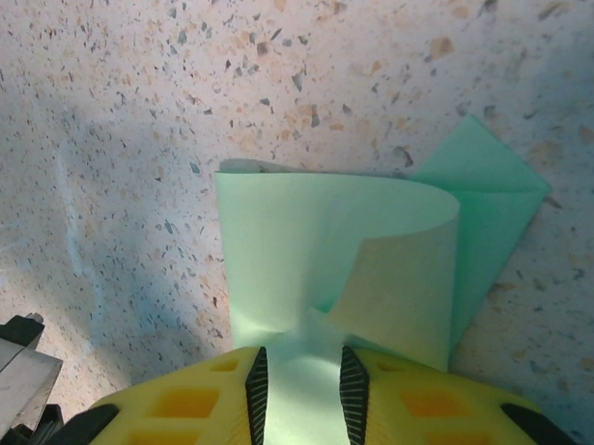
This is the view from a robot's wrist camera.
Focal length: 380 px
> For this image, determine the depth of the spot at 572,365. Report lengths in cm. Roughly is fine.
It's about 6 centimeters away.
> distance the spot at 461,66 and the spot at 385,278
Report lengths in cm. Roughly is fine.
Roughly 4 centimeters.
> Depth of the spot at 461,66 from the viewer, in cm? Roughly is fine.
I'd say 6 centimeters.
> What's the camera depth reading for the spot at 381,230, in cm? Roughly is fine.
The camera is 8 centimeters from the spot at 381,230.
